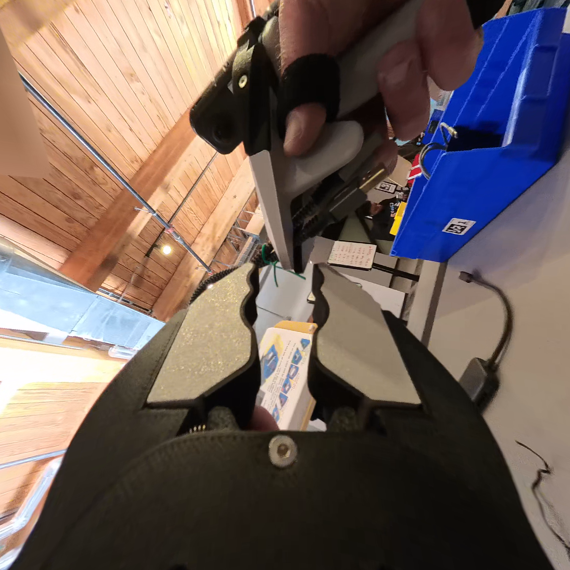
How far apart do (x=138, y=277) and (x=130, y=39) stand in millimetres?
2306

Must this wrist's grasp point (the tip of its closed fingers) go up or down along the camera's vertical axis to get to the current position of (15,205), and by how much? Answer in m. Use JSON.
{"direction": "up", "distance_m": 0.586}

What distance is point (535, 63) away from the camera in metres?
0.26

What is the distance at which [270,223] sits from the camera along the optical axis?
0.13 meters

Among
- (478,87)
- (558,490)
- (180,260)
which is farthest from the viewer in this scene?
(180,260)

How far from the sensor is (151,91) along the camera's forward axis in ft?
7.95

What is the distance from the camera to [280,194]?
0.419 feet

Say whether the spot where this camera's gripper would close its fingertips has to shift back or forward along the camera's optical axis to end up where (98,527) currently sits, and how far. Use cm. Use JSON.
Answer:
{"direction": "back", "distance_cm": 10.3}

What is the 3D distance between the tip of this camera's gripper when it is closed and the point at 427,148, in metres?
0.43

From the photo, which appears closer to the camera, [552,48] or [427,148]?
[552,48]

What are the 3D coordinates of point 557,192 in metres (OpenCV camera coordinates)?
(0.257, -0.088, 0.226)

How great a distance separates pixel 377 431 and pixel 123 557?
2.12 inches

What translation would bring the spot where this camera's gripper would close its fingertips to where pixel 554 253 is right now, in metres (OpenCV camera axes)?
(0.229, -0.016, 0.061)

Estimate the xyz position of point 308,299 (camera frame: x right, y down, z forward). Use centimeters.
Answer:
(45.5, 27.4, 455.5)

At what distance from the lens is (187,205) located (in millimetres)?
3344

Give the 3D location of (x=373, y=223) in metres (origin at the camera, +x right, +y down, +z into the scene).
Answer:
(1.144, -0.792, 3.088)

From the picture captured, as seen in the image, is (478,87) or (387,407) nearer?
(387,407)

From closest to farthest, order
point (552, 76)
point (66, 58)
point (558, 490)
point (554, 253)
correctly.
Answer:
point (558, 490) → point (554, 253) → point (552, 76) → point (66, 58)

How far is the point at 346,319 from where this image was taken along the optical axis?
0.09m

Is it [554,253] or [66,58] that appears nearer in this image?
[554,253]

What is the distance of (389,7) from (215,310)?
16.9 centimetres

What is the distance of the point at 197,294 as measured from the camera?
6.631 feet

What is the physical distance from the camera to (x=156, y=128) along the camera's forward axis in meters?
2.60

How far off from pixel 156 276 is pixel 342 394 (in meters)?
3.62

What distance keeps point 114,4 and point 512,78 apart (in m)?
3.09

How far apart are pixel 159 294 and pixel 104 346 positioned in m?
1.01

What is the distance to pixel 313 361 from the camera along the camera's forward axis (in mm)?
72
